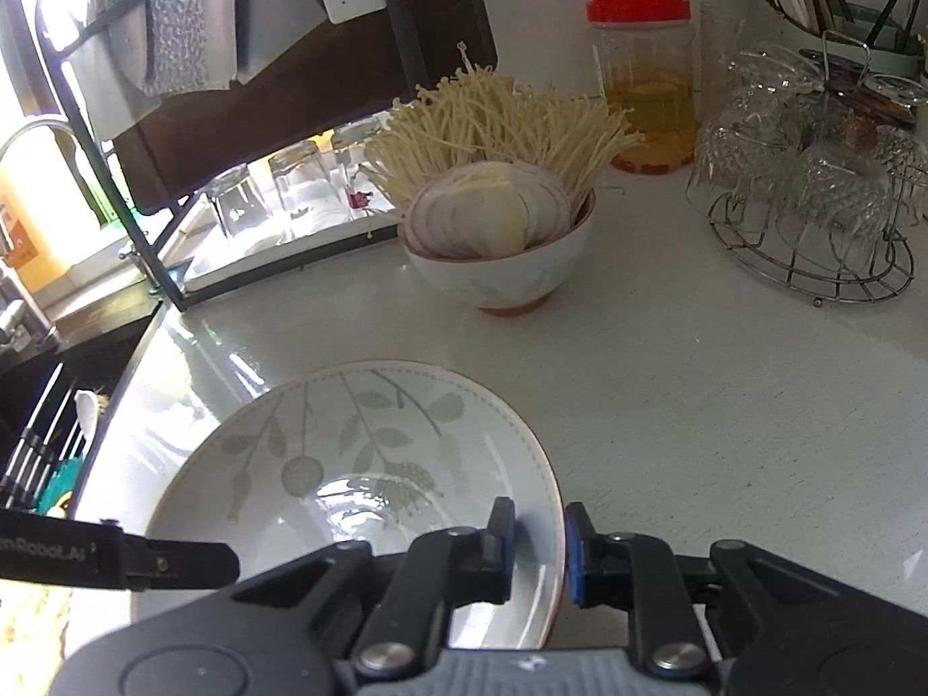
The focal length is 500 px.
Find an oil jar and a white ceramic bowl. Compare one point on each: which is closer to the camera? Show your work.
Oil jar: pixel (644, 34), depth ≈ 33.0 cm
White ceramic bowl: pixel (502, 286), depth ≈ 26.3 cm
Comparison: 26.3 < 33.0
Closer: white ceramic bowl
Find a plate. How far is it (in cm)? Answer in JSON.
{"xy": [383, 452], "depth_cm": 19.7}
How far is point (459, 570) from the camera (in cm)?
9.0
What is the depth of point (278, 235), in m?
0.428
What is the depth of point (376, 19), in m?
0.270
